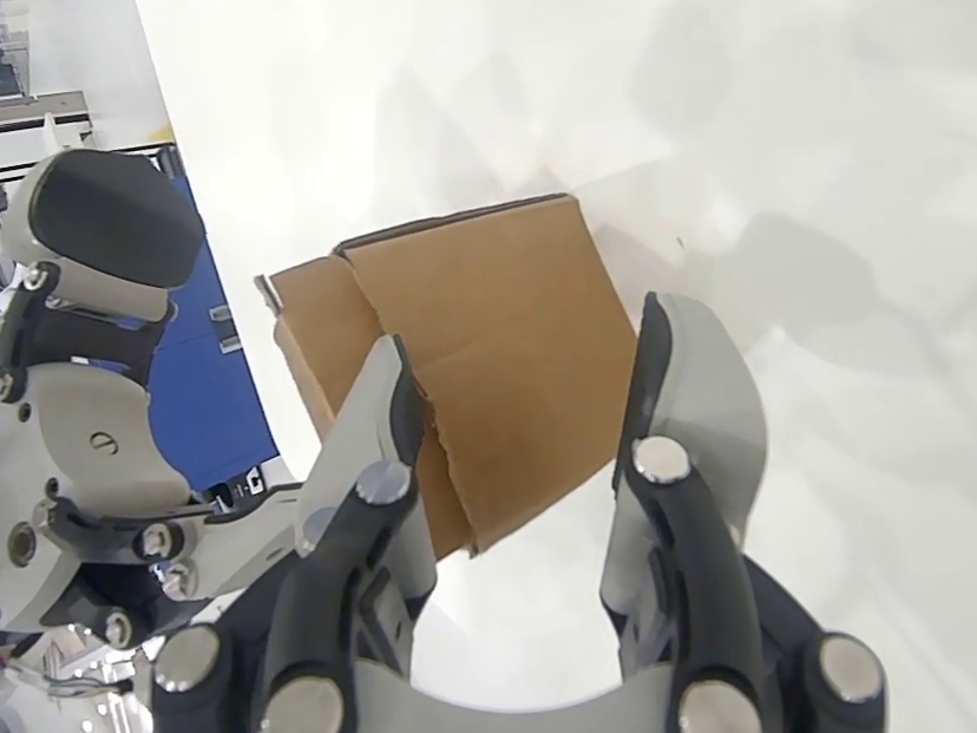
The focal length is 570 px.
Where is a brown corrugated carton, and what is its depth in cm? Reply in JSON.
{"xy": [502, 301], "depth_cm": 14.9}
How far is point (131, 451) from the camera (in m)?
0.170
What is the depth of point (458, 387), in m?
0.139
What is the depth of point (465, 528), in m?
0.138
